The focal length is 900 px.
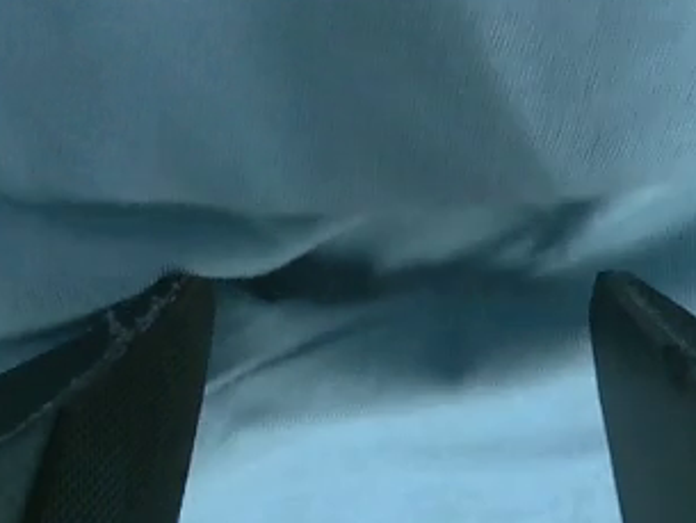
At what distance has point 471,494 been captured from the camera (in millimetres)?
212

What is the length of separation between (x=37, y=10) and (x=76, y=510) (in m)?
0.06

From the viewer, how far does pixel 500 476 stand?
0.675ft

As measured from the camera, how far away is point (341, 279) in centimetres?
15.6

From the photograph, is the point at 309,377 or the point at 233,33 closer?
the point at 233,33

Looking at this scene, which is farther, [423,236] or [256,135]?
[423,236]

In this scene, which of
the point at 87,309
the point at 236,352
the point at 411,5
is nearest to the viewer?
the point at 411,5

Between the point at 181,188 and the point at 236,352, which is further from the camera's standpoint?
the point at 236,352

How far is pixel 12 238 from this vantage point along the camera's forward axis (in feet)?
0.41

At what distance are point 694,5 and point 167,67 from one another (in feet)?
0.22

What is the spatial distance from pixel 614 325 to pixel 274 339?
58mm

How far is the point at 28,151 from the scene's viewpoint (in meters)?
0.12

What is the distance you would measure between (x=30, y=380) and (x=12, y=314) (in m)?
0.04

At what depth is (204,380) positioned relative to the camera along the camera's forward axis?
14.5cm

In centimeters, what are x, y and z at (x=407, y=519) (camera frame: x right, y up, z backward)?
(1.4, -6.1, -21.8)

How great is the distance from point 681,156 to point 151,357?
7.7 cm

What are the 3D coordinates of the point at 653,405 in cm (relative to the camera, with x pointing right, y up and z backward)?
(3.8, -1.8, -11.0)

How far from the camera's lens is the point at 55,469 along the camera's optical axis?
0.09 meters

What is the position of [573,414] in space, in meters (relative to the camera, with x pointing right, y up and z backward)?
(0.047, -0.032, -0.187)

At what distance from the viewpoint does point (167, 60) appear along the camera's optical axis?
0.11 meters

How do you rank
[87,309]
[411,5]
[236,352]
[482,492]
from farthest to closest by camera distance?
[482,492], [236,352], [87,309], [411,5]

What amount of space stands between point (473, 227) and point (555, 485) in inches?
3.53

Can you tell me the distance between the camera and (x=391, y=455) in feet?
0.63
